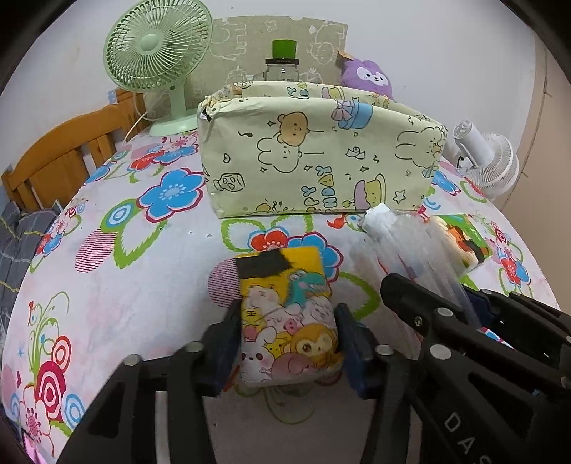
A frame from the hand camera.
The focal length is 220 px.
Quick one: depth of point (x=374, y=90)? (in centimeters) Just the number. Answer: 39.1
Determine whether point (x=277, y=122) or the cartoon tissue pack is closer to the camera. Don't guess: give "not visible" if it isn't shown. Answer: cartoon tissue pack
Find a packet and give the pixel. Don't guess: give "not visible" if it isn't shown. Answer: (x=410, y=257)
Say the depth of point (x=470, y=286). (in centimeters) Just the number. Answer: 14.0
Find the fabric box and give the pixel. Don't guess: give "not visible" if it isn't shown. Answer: (x=317, y=157)
